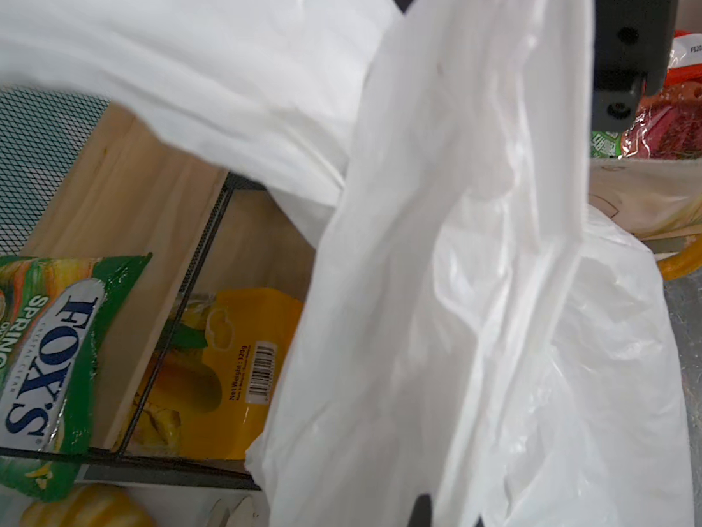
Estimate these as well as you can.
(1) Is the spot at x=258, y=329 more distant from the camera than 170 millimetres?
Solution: Yes.
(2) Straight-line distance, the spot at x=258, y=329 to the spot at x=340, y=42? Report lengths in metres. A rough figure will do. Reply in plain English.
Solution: The direct distance between the spot at x=258, y=329 and the spot at x=340, y=42 works out to 0.32 metres.
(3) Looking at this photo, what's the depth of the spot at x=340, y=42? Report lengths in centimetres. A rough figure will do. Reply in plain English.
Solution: From the viewpoint of this photo, the spot at x=340, y=42 is 9 centimetres away.
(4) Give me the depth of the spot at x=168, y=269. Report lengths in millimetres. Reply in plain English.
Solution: The depth of the spot at x=168, y=269 is 330 millimetres.
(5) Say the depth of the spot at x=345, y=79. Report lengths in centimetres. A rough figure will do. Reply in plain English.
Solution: In camera coordinates, the spot at x=345, y=79 has a depth of 9 centimetres.
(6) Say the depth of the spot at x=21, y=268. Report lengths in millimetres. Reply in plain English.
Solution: Measured from the camera, the spot at x=21, y=268 is 324 millimetres away.
